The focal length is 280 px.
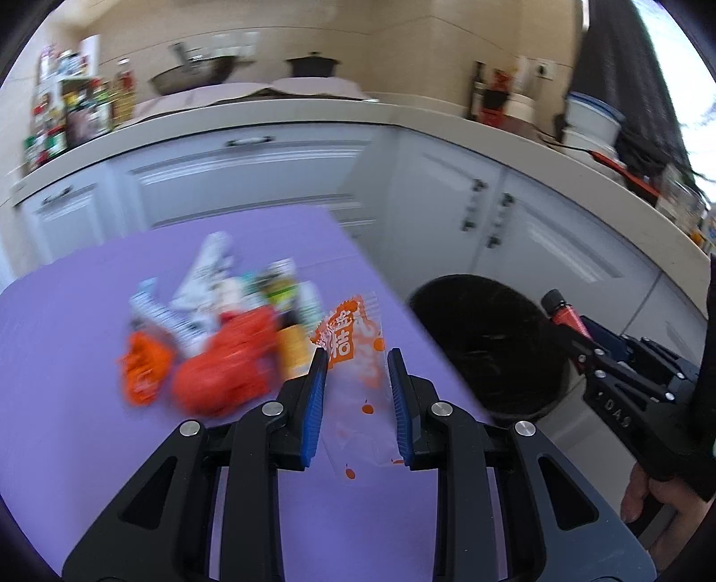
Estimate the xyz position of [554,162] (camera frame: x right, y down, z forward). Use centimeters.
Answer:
(29.7, -19.3, 31.1)

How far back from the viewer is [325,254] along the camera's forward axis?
1.068 feet

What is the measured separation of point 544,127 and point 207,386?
3.809 feet

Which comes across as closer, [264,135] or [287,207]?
[287,207]

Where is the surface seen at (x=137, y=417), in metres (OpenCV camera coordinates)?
(-0.167, 0.097, 0.141)

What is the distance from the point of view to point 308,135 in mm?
623

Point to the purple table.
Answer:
[67, 357]

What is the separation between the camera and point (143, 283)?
0.816 ft

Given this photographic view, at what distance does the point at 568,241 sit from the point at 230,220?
54.0cm

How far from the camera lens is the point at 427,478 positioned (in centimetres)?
14.0

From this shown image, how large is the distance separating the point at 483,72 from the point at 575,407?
101.3cm

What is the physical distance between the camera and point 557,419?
1.297 feet

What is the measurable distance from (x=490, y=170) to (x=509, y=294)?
0.244 meters

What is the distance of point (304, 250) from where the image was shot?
329mm

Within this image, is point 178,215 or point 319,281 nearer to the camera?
point 319,281

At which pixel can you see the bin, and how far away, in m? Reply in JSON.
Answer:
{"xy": [487, 344], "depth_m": 0.479}

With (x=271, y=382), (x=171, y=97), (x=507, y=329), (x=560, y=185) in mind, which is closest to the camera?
(x=271, y=382)

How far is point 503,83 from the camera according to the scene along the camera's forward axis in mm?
665

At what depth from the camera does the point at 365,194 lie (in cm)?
81.0
